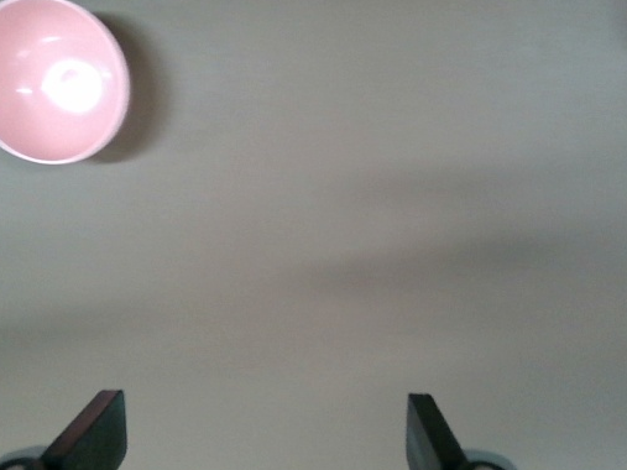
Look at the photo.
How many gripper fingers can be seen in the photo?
Two fingers
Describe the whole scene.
A shiny pink bowl sits at the upper left on a plain, light grey surface, partly cut off by the edge of the photo. Two dark gripper fingers reach in from the bottom, spread apart with nothing between them. Soft shadows fall across the otherwise empty surface.
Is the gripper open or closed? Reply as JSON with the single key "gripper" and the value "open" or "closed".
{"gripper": "open"}
Please tell me the depth of the round pink bowl at x=43, y=77 as seen from the camera. Give it in cm. Tell me briefly.
I'd estimate 42.7 centimetres.
